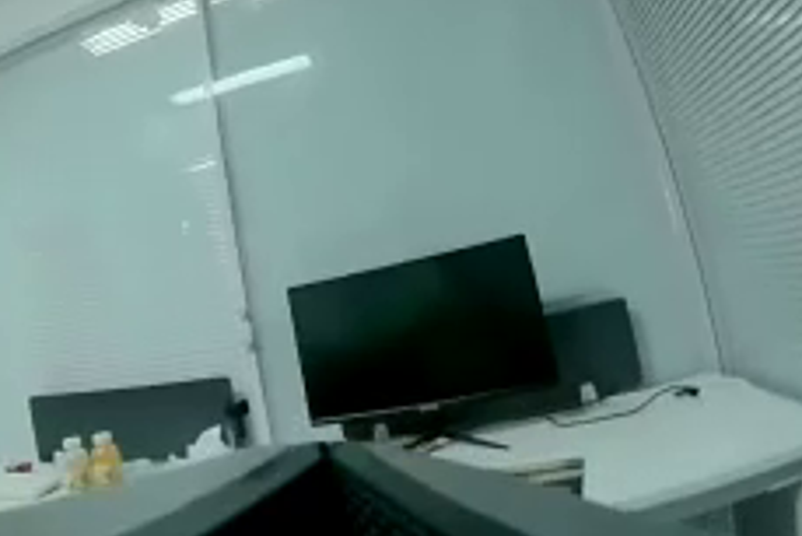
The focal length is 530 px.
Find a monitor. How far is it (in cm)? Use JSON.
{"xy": [443, 327], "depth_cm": 118.0}
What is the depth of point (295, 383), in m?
1.41
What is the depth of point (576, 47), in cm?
136.0
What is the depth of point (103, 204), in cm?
163.7
